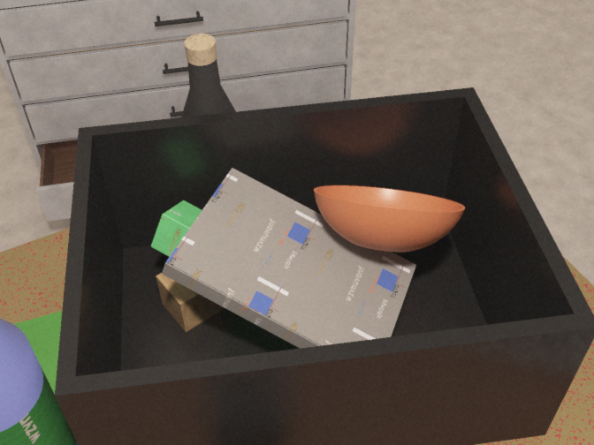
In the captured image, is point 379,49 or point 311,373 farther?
point 379,49

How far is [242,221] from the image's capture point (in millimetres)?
703

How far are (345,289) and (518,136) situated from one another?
178.1 cm

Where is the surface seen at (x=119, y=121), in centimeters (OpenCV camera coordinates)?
(-46.2, -26.4, 189.0)

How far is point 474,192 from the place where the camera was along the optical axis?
2.444 ft

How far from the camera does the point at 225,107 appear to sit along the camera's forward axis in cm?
75.2

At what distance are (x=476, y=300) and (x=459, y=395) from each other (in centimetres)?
19.7

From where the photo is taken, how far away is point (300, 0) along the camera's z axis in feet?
5.709

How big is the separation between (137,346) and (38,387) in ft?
0.684

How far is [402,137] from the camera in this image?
30.26 inches

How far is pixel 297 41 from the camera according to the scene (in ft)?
5.970

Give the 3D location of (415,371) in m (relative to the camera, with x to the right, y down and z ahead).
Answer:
(0.089, 0.113, 0.557)

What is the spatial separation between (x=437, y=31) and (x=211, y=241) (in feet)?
7.430

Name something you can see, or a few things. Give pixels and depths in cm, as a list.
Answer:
- bowl (386, 222): 64.3 cm
- book (288, 268): 68.5 cm

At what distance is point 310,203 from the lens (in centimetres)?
82.0

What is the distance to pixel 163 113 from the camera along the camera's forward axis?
6.230 feet

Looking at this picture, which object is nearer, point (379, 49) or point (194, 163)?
point (194, 163)

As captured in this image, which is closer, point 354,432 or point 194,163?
point 354,432
